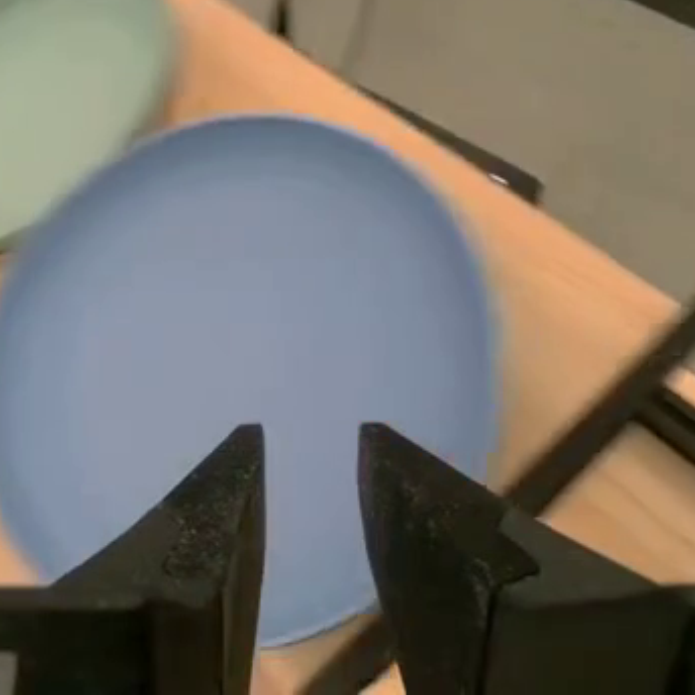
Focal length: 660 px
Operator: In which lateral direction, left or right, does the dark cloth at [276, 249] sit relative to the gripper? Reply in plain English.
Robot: I can't find the dark cloth in this picture.
Operator: Find the bright blue plate. Give the pixel, then the depth in inches.
Robot: [223, 352], 11 inches
